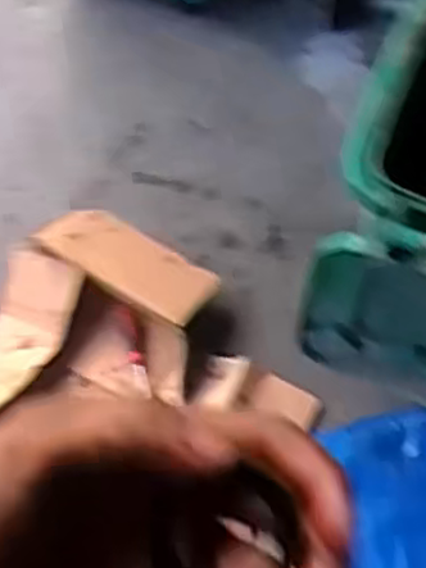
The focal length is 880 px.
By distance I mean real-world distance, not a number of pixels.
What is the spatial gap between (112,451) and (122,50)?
1.61 metres

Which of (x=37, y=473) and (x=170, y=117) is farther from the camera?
(x=170, y=117)

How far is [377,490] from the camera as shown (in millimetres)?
1423

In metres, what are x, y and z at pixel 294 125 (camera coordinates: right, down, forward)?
(0.156, -0.306, 1.670)

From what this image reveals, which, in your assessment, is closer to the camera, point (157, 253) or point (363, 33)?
point (157, 253)

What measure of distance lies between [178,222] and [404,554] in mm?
699

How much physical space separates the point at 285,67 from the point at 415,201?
2.495 feet

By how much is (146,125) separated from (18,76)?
298mm

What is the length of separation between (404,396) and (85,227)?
1.987 feet

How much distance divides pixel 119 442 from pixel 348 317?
1089 mm

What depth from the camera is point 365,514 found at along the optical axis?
4.602ft

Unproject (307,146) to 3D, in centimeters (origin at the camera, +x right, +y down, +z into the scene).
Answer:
(18.2, -26.6, 168.0)

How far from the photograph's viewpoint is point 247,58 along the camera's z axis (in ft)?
5.76

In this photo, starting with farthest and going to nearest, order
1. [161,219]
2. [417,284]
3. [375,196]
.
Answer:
[161,219] → [417,284] → [375,196]

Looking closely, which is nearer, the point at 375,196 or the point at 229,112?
the point at 375,196

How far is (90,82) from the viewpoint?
1787 mm

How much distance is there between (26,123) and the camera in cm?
182.9

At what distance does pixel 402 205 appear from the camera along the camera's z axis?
3.529 ft

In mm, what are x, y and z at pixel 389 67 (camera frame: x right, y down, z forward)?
(232, -286, 1134)

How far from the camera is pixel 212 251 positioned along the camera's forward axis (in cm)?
161.9

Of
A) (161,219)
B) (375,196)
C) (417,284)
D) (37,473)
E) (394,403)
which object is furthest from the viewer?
(161,219)

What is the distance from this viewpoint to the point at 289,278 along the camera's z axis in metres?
1.47

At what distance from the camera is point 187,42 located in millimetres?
1771
